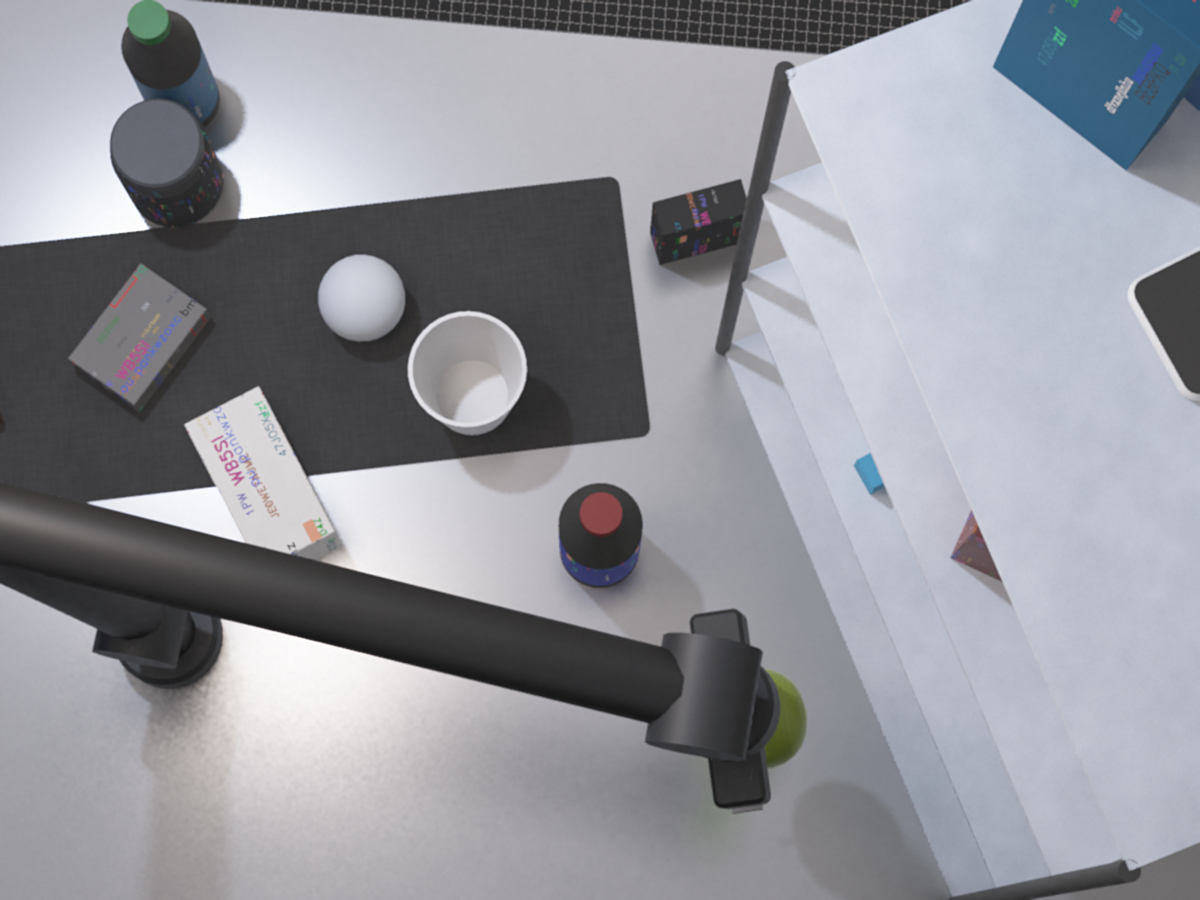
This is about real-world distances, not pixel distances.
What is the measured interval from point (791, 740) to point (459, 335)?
0.41 m

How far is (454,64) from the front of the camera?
2.10 metres

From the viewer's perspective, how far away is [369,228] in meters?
2.07

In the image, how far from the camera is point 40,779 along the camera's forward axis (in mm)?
1983

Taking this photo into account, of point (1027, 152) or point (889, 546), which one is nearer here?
point (1027, 152)

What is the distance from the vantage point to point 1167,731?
1357 millimetres

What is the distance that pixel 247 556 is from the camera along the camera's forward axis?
59.97 inches

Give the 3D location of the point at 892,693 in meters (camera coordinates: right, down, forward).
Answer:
(0.223, 0.185, 1.995)

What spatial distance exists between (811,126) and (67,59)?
876 mm

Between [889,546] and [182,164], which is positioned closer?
[889,546]

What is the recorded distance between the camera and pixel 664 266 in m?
2.07

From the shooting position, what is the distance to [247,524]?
195.2 cm

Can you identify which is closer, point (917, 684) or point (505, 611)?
point (505, 611)

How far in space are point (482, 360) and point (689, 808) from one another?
0.38 meters

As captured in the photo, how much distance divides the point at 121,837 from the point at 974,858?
25.28 inches

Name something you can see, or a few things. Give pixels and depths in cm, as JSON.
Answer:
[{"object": "bottle", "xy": [169, 60], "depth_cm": 194.7}, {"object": "box", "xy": [697, 221], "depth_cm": 198.6}]

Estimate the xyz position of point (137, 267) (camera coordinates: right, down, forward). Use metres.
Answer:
(-0.359, -0.142, 2.033)

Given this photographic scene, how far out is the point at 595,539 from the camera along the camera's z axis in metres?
1.89
